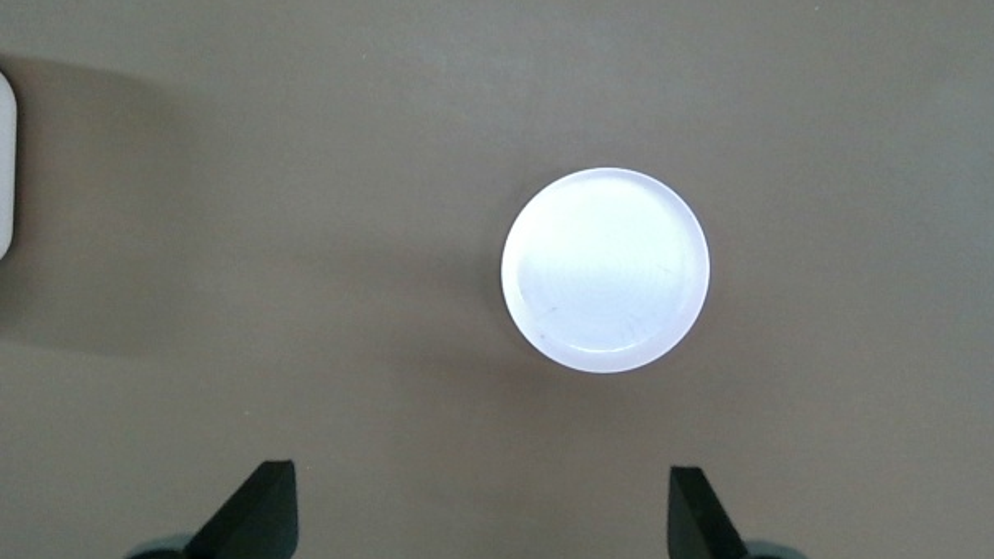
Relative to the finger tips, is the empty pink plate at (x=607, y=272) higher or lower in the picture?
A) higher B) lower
A)
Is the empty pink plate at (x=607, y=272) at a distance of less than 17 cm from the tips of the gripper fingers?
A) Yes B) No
B)
